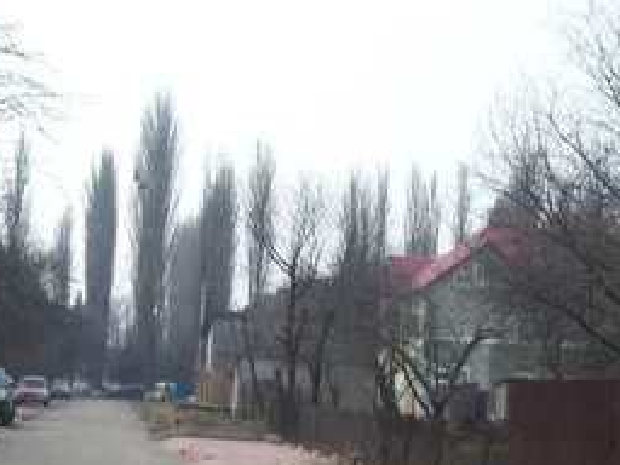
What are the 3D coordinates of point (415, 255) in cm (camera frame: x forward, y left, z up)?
(5548, -461, -105)

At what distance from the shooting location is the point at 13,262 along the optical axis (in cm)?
2677

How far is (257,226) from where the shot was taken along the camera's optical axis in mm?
43103

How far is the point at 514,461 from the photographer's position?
17.9 metres

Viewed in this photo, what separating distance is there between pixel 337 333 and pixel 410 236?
17.8 m

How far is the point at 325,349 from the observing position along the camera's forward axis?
42471mm

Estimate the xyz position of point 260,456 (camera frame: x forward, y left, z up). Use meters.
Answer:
(29.45, 1.18, -5.38)

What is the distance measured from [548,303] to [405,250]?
34516 millimetres

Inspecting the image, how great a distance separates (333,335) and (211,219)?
31.4 metres

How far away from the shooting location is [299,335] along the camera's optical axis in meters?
40.8

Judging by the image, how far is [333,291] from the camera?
3953cm

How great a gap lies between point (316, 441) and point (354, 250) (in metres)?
9.11

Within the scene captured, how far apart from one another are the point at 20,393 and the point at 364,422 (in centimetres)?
3992

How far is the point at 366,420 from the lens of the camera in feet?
85.8

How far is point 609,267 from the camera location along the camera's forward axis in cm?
1757

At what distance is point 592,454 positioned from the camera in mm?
15095

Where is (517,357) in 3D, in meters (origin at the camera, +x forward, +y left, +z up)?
(37.21, -6.10, -3.72)
